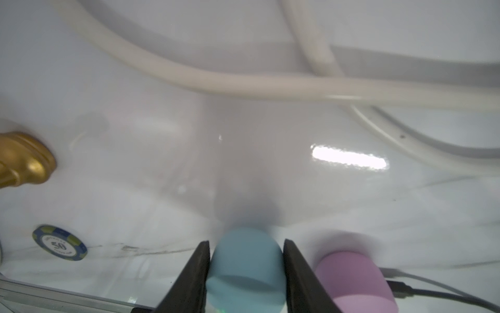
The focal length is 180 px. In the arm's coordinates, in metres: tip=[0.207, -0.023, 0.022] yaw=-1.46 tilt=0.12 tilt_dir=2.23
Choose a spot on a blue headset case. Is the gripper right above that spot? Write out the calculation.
Blue headset case: at (245, 271)
Spot straight below the gripper: (250, 227)
Offset right in the picture ≈ 0.001 m
Offset up in the picture ≈ 0.014 m (as if seen from straight overhead; perspective puts the point's pixel below the landing spot)
Picture right, in the arm's axes = (cos(yaw), sin(yaw)) = (cos(-1.46), sin(-1.46)) = (0.111, -0.994)
Picture up, in the arm's axes = (-sin(yaw), cos(yaw)) = (0.994, 0.111)
Move = offset right · picture right + offset up · picture up = 0.001 · (0.111, -0.994) + 0.014 · (0.994, 0.111) = (0.014, 0.001) m
Target = tip + move = (0.207, -0.023) + (0.014, 0.001) = (0.221, -0.022) m
Length of the move = √(0.014² + 0.001²) = 0.014 m
Lined up (within 0.02 m)? 0.014 < 0.02, so yes
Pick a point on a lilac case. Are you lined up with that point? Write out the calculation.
Lilac case: at (352, 281)
Spot straight below the gripper: (250, 227)
Offset right in the picture ≈ 0.056 m
Offset up in the picture ≈ -0.010 m
Picture right, in the arm's axes = (cos(yaw), sin(yaw)) = (cos(-1.46), sin(-1.46)) = (0.111, -0.994)
Picture up, in the arm's axes = (-sin(yaw), cos(yaw)) = (0.994, 0.111)
Move = offset right · picture right + offset up · picture up = 0.056 · (0.111, -0.994) + (-0.010) · (0.994, 0.111) = (-0.004, -0.057) m
Target = tip + move = (0.207, -0.023) + (-0.004, -0.057) = (0.203, -0.080) m
Length of the move = √((-0.004)² + (-0.057)²) = 0.057 m
Lined up (within 0.02 m)? 0.057 ≥ 0.02, so no
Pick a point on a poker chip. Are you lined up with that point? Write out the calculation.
Poker chip: at (60, 242)
Spot straight below the gripper: (250, 227)
Offset right in the picture ≈ -0.155 m
Offset up in the picture ≈ -0.037 m
Picture right, in the arm's axes = (cos(yaw), sin(yaw)) = (cos(-1.46), sin(-1.46)) = (0.111, -0.994)
Picture up, in the arm's axes = (-sin(yaw), cos(yaw)) = (0.994, 0.111)
Move = offset right · picture right + offset up · picture up = -0.155 · (0.111, -0.994) + (-0.037) · (0.994, 0.111) = (-0.054, 0.150) m
Target = tip + move = (0.207, -0.023) + (-0.054, 0.150) = (0.153, 0.127) m
Length of the move = √((-0.054)² + 0.150²) = 0.159 m
Lined up (within 0.02 m)? 0.159 ≥ 0.02, so no
